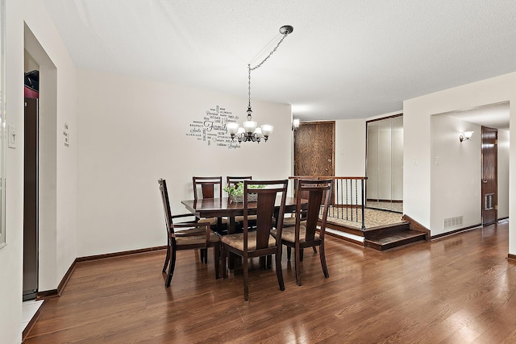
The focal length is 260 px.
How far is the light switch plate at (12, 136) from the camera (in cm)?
150.6
